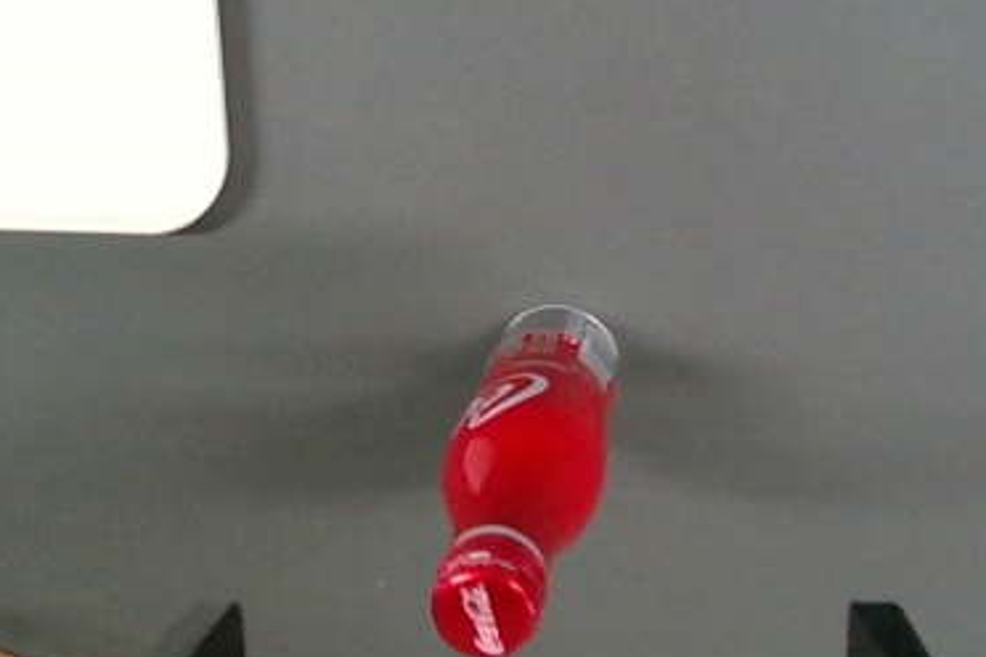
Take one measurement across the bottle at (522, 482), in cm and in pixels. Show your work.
Actual size ~ 5.0 cm
Endpoints: (448, 446), (591, 515)
Size in pixels = sqrt((591 - 448)**2 + (515 - 446)**2) = 159 px
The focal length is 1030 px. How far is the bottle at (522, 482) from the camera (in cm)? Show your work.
Depth = focal length * actual size / size in pixels = 1030 * 5.0 / 159 = 32.4 cm
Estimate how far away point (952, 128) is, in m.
0.40
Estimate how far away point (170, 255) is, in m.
0.42
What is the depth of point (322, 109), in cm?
40.6
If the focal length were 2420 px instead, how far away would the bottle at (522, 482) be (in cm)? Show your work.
Depth = focal length * actual size / size in pixels = 2420 * 5.0 / 159 = 76.1 cm
